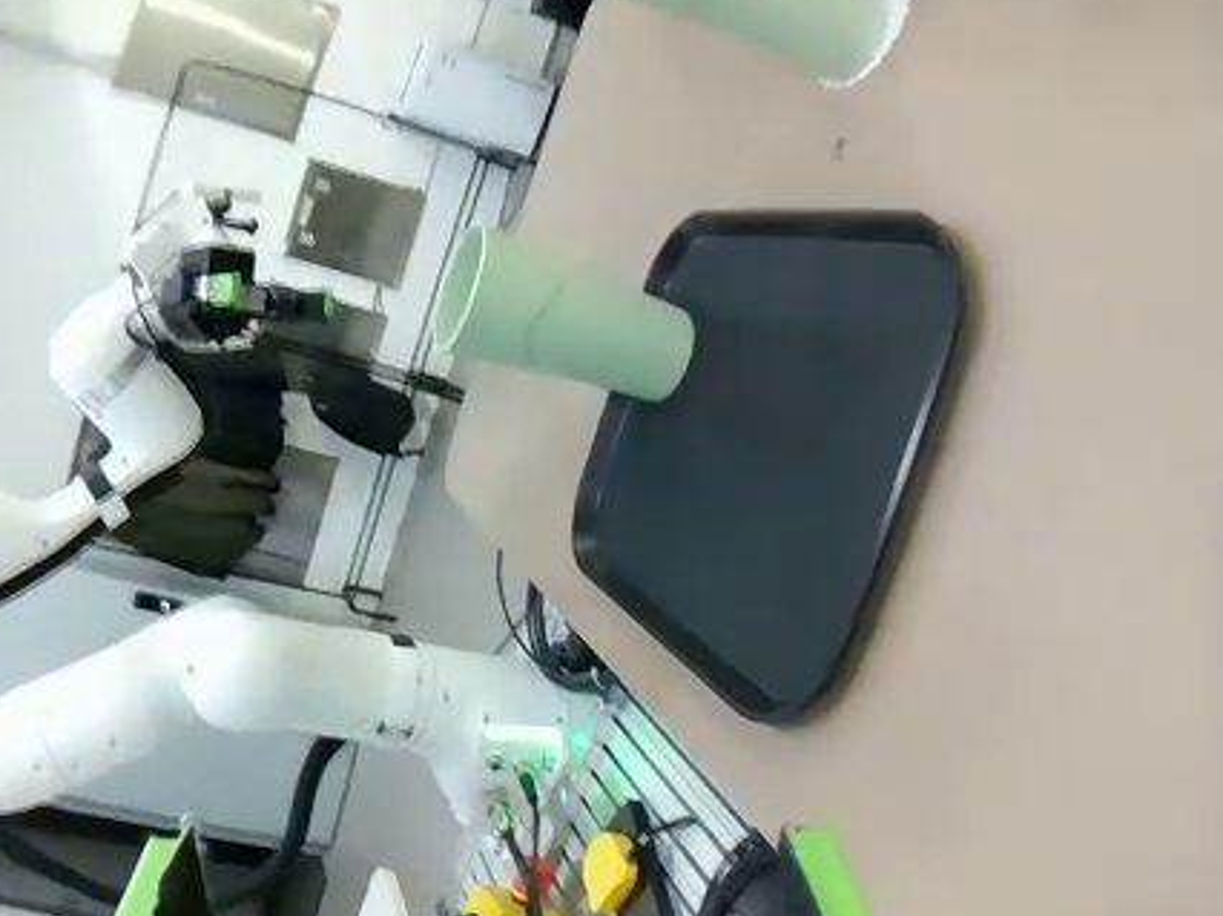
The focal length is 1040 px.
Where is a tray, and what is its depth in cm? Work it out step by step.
Position in the image: (776, 449)
Opposite edges: (689, 665), (842, 213)
Apparent size = sqrt((842 - 689)^2 + (665 - 213)^2) = 477 px
True size: about 26.3 cm
Distance from the camera = focal length * true size / apparent size = 1040 * 26.3 / 477 = 57.3 cm
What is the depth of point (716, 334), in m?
0.643
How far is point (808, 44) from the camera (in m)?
0.524
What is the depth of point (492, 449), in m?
1.026
